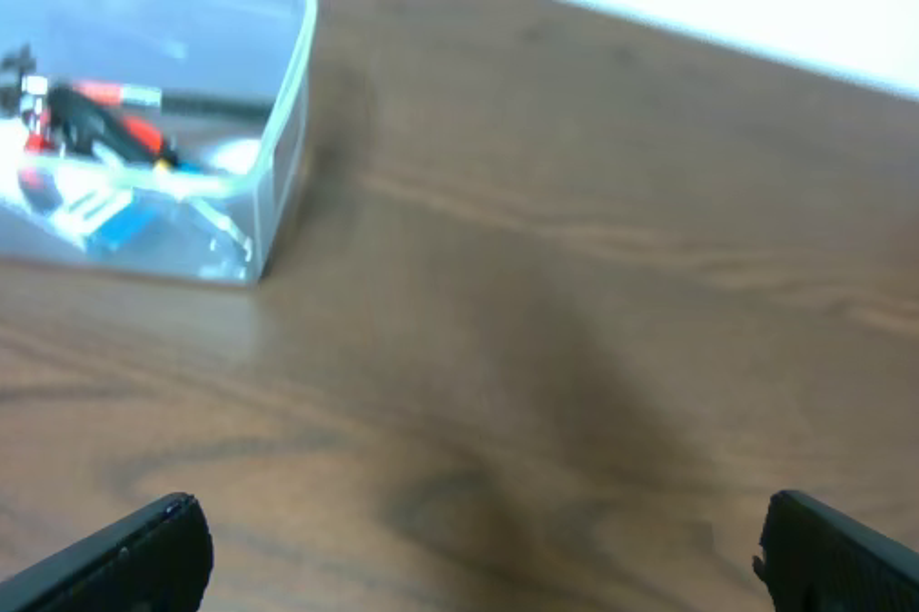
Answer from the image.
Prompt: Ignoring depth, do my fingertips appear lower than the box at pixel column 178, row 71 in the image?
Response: yes

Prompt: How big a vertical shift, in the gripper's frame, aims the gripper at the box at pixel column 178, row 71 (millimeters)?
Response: up by 62 millimeters

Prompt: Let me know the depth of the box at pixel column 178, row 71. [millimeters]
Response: 413 millimeters

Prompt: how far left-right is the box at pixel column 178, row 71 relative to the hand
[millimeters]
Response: left by 211 millimeters

